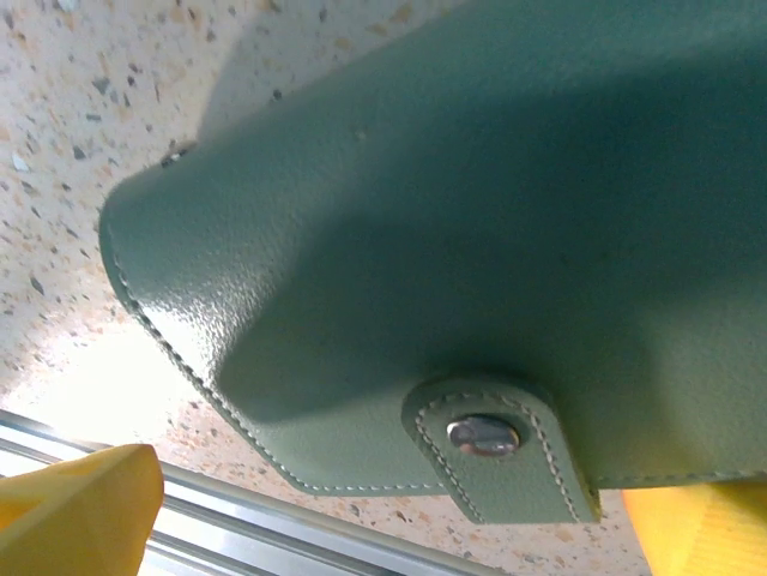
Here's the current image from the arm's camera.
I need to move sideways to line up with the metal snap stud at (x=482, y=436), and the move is 1.3 centimeters right.
